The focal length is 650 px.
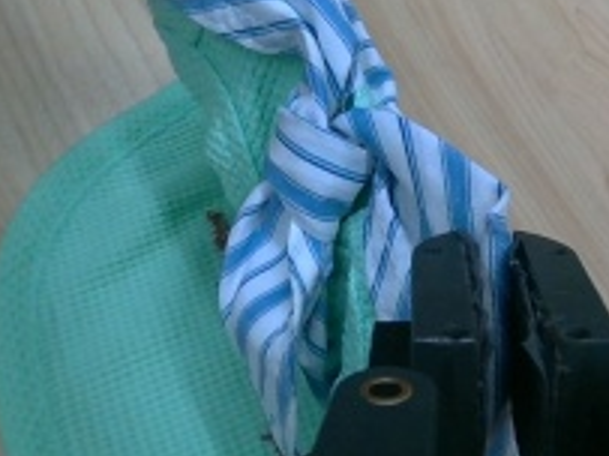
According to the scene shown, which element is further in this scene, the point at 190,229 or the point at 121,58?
the point at 121,58

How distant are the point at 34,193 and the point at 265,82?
111 mm

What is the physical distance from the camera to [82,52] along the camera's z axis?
24.2 cm

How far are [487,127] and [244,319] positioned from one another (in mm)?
163

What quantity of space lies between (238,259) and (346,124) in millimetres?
29

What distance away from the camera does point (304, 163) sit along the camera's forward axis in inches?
4.03

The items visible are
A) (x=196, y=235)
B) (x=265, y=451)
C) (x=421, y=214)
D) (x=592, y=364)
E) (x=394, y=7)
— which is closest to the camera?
(x=592, y=364)

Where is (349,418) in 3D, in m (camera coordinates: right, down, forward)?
(0.005, 0.019, 0.065)

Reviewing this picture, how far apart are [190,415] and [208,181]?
0.243 feet

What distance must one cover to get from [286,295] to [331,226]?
1.3 cm

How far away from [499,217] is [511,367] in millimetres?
21

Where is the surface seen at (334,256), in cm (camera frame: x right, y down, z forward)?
(0.5, 0.5, 11.0)

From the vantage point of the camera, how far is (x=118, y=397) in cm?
18.3

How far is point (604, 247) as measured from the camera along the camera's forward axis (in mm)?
217

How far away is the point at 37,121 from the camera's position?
227 millimetres

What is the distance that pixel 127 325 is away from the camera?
0.19 metres

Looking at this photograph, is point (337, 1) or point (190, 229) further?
point (190, 229)

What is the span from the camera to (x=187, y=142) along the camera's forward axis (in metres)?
0.23

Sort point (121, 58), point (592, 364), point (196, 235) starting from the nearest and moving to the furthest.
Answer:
1. point (592, 364)
2. point (196, 235)
3. point (121, 58)

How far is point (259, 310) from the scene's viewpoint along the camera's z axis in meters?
0.10

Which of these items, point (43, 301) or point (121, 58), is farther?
point (121, 58)

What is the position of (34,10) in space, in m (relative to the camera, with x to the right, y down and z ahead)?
(-0.091, -0.075, 0.250)

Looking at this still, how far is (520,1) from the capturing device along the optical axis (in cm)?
27.5
